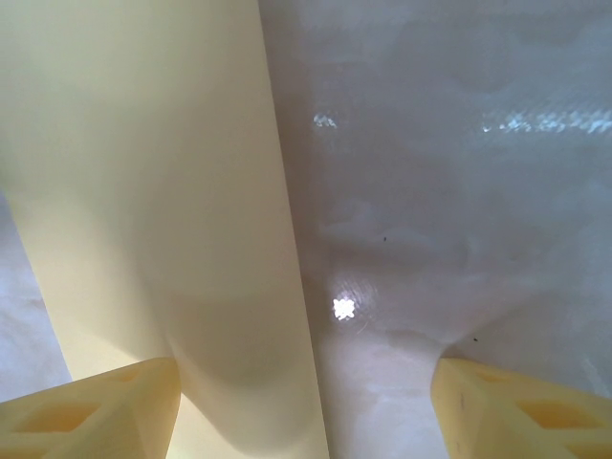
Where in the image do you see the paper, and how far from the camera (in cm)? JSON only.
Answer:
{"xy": [143, 190], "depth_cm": 8.1}

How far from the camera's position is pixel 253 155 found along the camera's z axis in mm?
78

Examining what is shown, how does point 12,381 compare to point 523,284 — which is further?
point 12,381

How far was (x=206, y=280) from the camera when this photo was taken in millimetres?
85

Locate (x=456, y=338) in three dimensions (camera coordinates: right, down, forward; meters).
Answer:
(0.035, 0.024, 0.087)

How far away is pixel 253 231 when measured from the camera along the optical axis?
0.082 meters

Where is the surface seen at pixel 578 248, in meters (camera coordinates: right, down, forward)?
(0.054, 0.003, 0.074)

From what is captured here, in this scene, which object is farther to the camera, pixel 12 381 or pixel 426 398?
pixel 12 381

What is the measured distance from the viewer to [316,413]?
4.02 inches

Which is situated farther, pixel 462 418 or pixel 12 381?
pixel 12 381

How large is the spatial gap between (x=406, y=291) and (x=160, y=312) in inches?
2.30

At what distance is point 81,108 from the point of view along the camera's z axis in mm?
79

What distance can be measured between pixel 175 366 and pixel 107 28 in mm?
75

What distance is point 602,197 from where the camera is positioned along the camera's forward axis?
7.0 cm

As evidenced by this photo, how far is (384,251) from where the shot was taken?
0.084m

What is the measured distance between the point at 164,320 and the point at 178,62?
58 mm

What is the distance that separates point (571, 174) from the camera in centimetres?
7.0

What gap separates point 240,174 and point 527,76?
57mm
